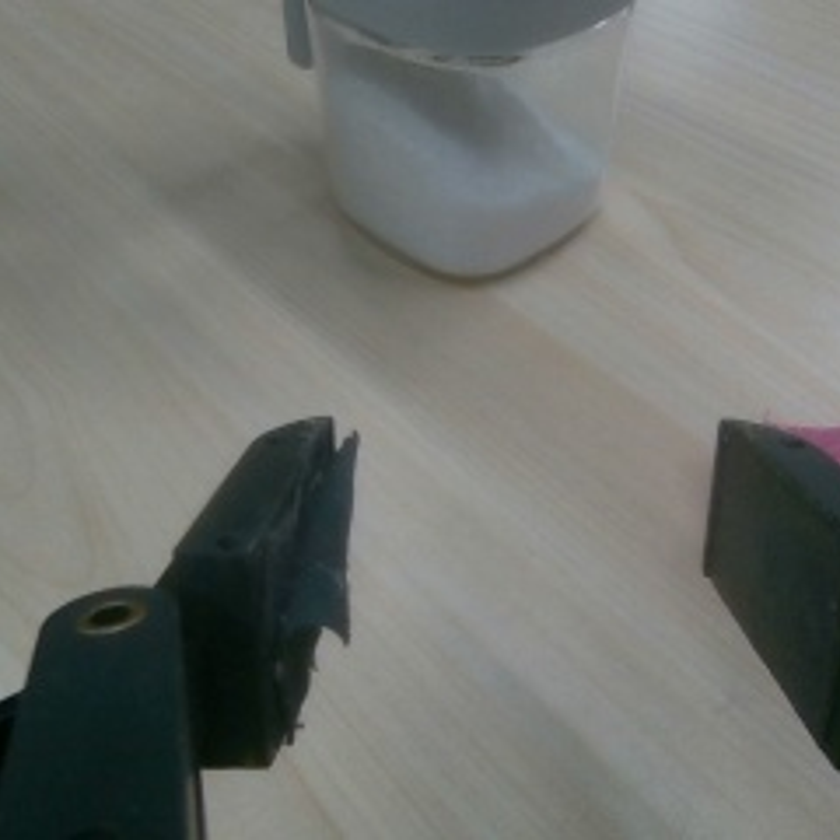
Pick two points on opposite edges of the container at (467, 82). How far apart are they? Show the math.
Real span: about 8.0 cm
Opposite edges: (327, 138), (610, 138)
Span in the image = 610 - 327 = 283 px
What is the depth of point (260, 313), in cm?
21.0
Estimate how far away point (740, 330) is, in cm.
20.8
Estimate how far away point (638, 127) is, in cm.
27.0
